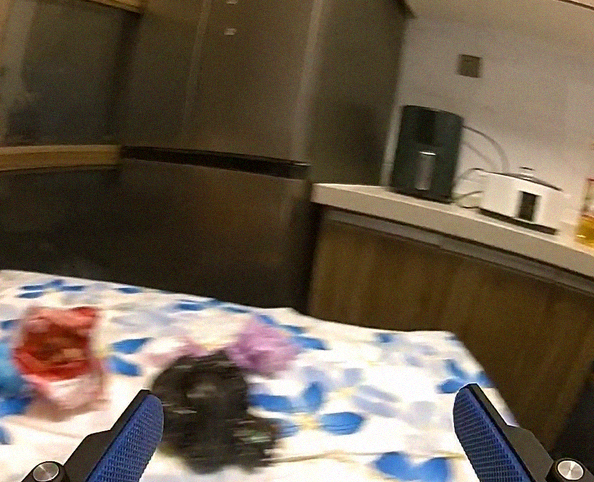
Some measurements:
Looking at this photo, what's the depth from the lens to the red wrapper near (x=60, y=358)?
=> The depth is 0.242m.
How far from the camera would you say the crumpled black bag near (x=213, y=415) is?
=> I'd estimate 0.237m.
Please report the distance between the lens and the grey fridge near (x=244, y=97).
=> I'd say 0.916m.
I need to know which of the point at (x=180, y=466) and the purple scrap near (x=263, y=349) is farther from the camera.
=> The purple scrap near (x=263, y=349) is the farther one.
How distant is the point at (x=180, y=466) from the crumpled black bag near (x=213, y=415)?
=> I'd say 0.047m.
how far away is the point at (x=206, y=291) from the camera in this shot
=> It's 1.060m away.
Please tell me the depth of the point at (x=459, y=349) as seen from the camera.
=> 0.501m from the camera.
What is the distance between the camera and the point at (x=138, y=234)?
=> Depth: 1.183m.
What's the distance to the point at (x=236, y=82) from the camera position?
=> Somewhere near 0.922m.
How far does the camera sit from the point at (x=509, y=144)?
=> The point at (x=509, y=144) sits about 1.204m away.
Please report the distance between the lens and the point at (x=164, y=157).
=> 1.091m, roughly.
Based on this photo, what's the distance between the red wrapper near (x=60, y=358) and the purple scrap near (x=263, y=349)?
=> 0.192m
